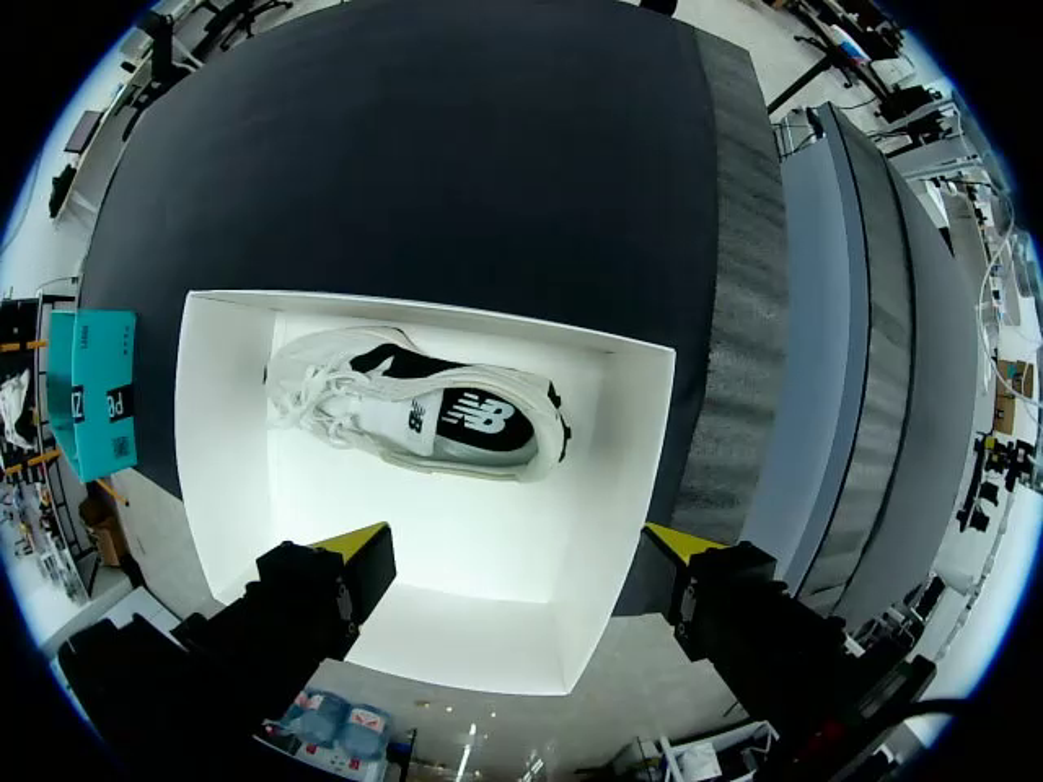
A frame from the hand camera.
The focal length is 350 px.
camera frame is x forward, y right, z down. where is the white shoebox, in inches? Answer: 13.8, -0.9, 9.3
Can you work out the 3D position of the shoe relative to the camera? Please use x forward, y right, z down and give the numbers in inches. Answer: 9.5, -4.6, -0.3
